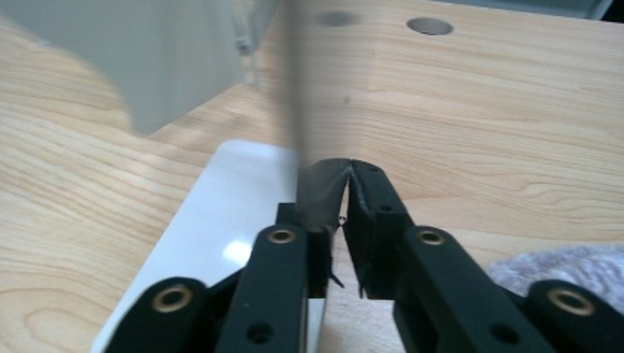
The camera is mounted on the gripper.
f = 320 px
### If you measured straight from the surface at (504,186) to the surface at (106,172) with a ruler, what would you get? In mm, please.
I'd say 234 mm.

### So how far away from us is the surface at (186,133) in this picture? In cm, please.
The surface at (186,133) sits about 21.5 cm away.

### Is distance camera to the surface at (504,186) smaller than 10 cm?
no

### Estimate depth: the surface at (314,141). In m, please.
I'd say 0.210 m.

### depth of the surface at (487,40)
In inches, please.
Somewhere near 12.7 in.

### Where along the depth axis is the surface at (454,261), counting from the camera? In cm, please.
6.3 cm from the camera.

